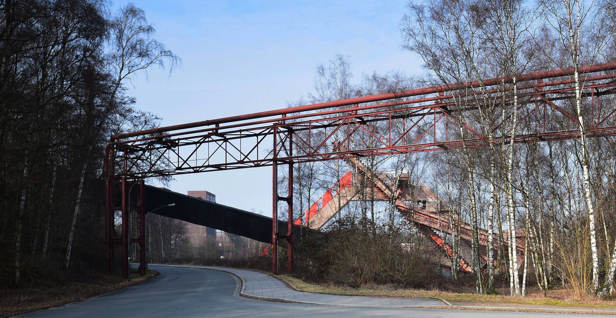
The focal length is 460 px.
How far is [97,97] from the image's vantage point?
24.8 meters

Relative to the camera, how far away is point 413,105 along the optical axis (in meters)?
24.8

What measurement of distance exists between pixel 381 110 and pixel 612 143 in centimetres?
972

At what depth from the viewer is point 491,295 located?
47.0ft

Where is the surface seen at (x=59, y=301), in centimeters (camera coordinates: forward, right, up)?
(1650, -900, -518)

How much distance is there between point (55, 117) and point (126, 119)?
10.3m

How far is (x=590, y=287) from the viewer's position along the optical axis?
527 inches

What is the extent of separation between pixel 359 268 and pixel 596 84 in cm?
1068

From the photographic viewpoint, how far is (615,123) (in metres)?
15.8

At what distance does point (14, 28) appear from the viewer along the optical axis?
15.8m

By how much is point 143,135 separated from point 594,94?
2323 centimetres

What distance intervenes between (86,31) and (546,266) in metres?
23.8

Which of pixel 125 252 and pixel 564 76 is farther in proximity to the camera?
pixel 125 252

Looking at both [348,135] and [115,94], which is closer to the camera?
[348,135]

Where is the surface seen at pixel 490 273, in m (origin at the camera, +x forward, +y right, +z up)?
(16.50, 6.60, -4.15)

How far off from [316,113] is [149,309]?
1132 cm

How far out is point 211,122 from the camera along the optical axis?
2431 centimetres

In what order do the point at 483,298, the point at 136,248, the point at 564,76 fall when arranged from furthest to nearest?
1. the point at 136,248
2. the point at 564,76
3. the point at 483,298

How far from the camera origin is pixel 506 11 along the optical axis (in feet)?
48.5

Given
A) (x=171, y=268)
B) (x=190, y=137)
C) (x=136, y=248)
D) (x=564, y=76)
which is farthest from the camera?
(x=136, y=248)

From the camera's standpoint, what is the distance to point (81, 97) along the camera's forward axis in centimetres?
2147

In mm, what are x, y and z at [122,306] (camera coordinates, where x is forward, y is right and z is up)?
(15195, -6187, -4905)

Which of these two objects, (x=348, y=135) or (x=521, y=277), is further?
(x=521, y=277)
